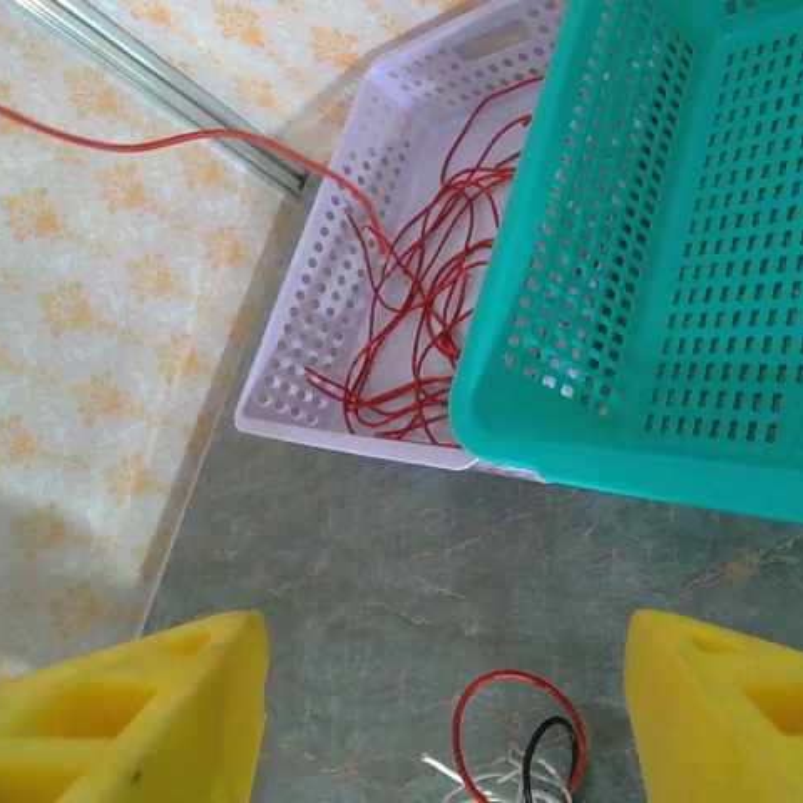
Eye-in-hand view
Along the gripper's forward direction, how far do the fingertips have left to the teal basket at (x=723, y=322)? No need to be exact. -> 10in
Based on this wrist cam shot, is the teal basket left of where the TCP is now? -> no
